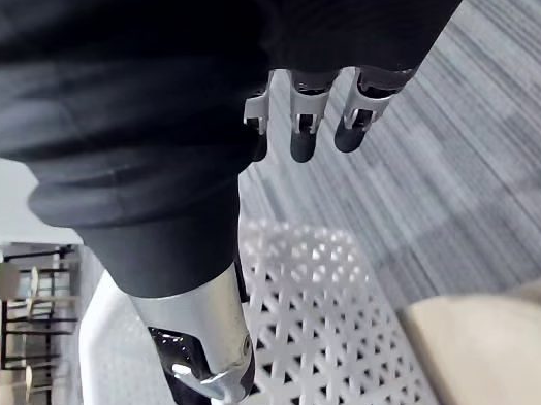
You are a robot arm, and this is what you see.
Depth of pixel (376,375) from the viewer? 16.5 cm
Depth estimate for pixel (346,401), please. 14.9 cm
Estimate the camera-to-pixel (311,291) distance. 18.1 cm
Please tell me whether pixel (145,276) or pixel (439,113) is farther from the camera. pixel (439,113)
